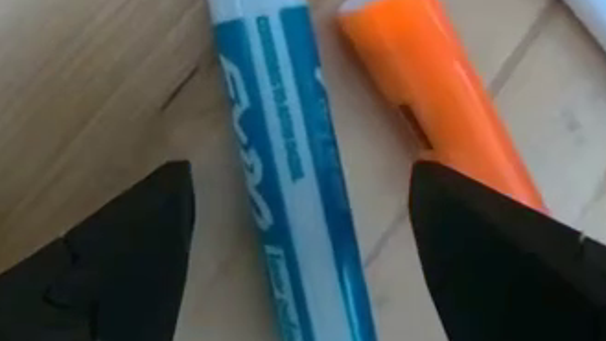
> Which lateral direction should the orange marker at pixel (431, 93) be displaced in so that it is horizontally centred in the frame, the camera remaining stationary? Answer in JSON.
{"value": "left"}
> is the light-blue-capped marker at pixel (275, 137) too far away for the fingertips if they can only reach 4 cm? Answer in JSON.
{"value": false}
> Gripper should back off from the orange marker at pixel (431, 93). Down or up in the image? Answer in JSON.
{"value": "down"}
